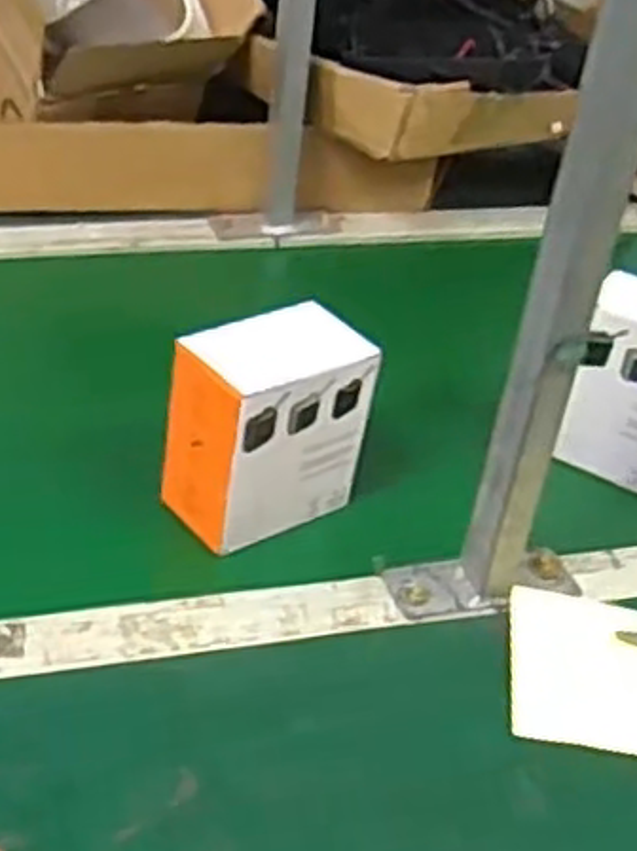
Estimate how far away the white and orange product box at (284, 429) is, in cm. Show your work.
Edge pixels: (271, 310), (270, 538)
True size ~ 13.1 cm
Apparent size = sqrt((271 - 270)**2 + (538 - 310)**2) = 228 px
Focal length ~ 1150 px
Depth = focal length * true size / apparent size = 1150 * 13.1 / 228 = 66.1 cm
